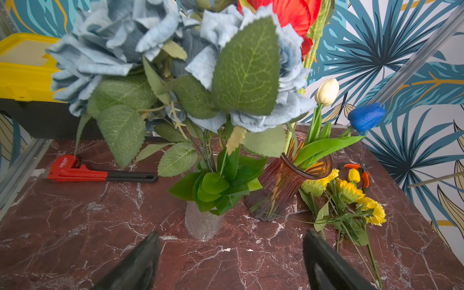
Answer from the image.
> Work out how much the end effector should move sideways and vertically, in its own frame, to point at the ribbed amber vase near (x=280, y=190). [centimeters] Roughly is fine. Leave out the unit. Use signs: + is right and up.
(+10, -13)
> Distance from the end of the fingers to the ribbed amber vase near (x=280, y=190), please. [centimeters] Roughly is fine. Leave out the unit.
25
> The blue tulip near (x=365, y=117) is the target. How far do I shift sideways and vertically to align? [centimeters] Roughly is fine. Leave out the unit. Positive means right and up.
(+20, +1)
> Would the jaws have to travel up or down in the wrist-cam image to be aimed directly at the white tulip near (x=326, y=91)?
up
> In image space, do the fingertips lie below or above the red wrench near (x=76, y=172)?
below
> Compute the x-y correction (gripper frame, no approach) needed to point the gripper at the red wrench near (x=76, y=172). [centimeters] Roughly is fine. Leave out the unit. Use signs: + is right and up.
(-35, -13)
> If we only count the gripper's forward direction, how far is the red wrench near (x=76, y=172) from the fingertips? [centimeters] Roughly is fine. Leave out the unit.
23
